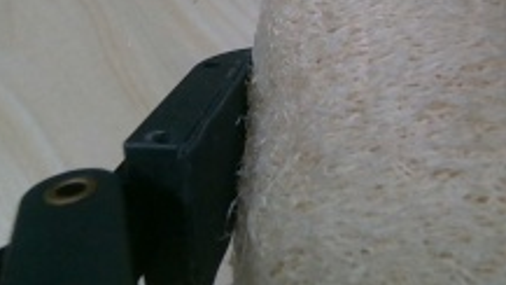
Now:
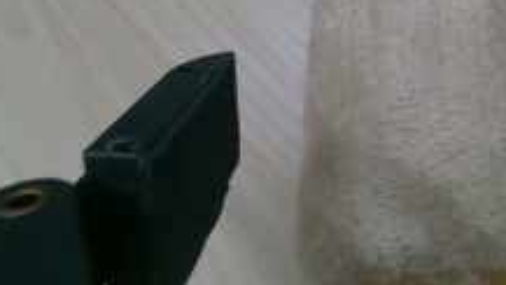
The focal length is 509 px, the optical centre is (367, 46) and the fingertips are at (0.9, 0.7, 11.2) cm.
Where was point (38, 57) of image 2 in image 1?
[62, 15]
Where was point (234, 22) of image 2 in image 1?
out of view
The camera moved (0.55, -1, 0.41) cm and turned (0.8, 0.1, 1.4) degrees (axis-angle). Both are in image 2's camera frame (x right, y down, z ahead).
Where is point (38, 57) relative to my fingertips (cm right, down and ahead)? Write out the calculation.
Match in image 1: (62, 15)
Lens distortion: small
Corrected for the turn = (62, 15) rotated by (-0.8, -0.1, -1.4) degrees = (60, 30)
Shift in y = 30 - 57 = -27 px
Pixels from centre = 30 - 46 = -16 px
Depth = (focal length × move down - pixels from centre × move ahead) / shift = (509 × (-1) - (-16) × 0.41) / (-27) = (-509 - (-6.56)) / (-27) = -502.44 / (-27) = 18.6 cm
Right of the camera ≈ -12.2 cm
Down from the camera ≈ 0.4 cm
Offset = (right, down, depth) - fingertips = (-12.2, 0.4, 18.6) - (0.9, 0.7, 11.2) = (-13.1, -0.3, 7.4) cm
If I closed now, would that point be between the fingertips? no
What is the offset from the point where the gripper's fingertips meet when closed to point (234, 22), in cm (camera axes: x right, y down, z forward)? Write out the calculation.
Match in image 1: out of view, so can't triangulate
Depth by eye ≈ 19.4 cm
Right of the camera = (x - centre x) × depth / focal length = (234 - 367) × 19.4 / 509 = -5.1 cm
Down from the camera = (y - centre y) × depth / focal length = (22 - 46) × 19.4 / 509 = -0.9 cm
Offset = (right, down, depth) - fingertips = (-5.1, -0.9, 19.4) - (0.9, 0.7, 11.2) = (-6.0, -1.6, 8.2) cm
If I closed now, would that point be between the fingertips? no
